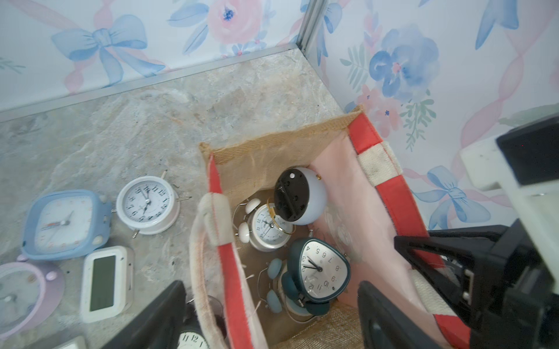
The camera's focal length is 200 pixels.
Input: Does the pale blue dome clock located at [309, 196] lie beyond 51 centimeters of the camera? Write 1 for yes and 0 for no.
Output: 0
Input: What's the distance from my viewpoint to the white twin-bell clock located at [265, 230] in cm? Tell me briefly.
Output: 35.0 centimeters, roughly.
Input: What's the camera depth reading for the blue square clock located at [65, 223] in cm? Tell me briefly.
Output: 28.2 centimeters.
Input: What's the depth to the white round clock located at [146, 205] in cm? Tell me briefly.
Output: Close to 31.6 centimeters.
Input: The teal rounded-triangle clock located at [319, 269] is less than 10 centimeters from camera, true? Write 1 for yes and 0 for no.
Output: 0
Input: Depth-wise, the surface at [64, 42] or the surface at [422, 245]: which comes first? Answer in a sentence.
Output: That's the surface at [422, 245].
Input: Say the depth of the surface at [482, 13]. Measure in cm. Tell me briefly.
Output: Depth: 32.0 centimeters.
